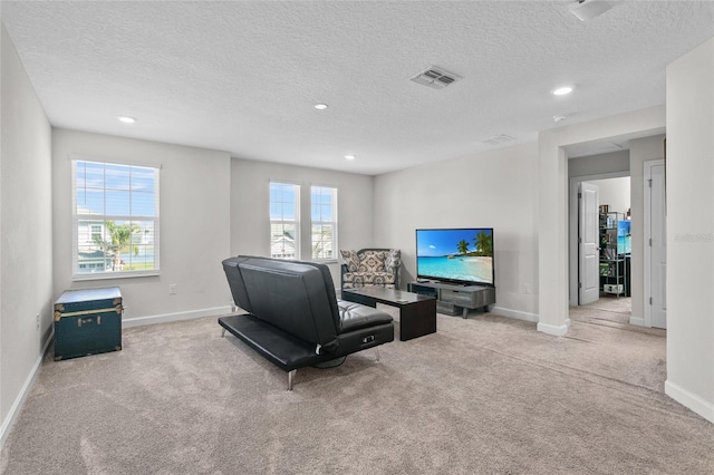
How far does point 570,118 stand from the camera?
3.71m

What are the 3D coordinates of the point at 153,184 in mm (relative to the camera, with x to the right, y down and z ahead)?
(-2663, -693, 4625)

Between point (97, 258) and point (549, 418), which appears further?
point (97, 258)

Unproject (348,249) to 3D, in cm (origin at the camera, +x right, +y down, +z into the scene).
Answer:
(-16, 23, 687)

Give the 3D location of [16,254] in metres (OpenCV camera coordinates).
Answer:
(-2.30, 0.12, 2.39)

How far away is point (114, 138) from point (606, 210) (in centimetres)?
801

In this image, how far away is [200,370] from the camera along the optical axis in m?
3.04

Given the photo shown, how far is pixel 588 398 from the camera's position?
98.0 inches

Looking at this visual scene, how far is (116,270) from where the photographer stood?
4383 mm

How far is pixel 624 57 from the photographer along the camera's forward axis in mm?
2445

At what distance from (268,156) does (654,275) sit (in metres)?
5.39

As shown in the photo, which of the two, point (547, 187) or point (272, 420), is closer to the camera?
point (272, 420)

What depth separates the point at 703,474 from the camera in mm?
1713

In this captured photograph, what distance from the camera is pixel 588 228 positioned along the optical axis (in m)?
5.73

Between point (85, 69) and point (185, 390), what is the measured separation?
249cm

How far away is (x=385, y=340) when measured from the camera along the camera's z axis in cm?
311

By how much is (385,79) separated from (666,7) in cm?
169

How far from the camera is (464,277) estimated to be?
5.14 meters

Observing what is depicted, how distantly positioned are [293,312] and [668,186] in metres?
2.90

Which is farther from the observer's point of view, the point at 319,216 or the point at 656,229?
the point at 319,216

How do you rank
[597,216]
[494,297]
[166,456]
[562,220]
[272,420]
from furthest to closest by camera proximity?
1. [597,216]
2. [494,297]
3. [562,220]
4. [272,420]
5. [166,456]

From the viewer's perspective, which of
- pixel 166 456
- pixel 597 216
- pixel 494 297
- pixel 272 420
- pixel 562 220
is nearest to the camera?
pixel 166 456

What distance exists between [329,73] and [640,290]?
180 inches
